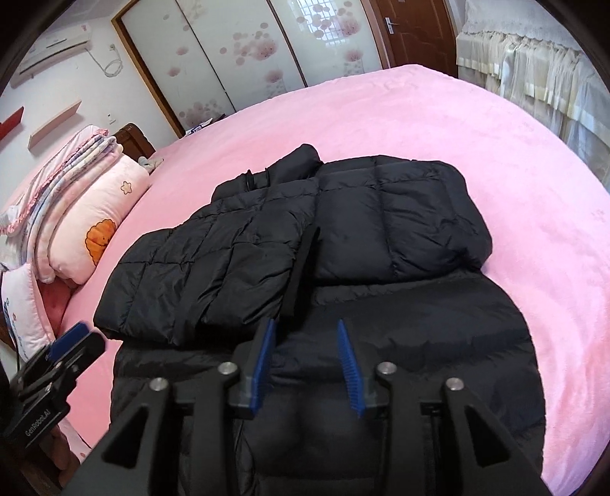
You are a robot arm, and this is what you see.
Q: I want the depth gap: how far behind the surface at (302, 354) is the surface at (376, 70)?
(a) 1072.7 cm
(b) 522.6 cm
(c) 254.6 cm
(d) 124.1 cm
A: (d)
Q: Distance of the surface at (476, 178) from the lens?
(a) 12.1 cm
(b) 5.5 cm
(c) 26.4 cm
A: (c)
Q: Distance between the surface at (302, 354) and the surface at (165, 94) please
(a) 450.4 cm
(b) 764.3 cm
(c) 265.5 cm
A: (c)
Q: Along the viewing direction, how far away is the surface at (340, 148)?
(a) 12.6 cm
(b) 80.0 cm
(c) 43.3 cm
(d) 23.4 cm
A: (c)
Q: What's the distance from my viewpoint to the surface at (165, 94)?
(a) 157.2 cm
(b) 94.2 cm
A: (a)
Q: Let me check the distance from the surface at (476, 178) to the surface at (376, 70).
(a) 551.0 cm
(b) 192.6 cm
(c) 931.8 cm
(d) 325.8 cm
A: (b)
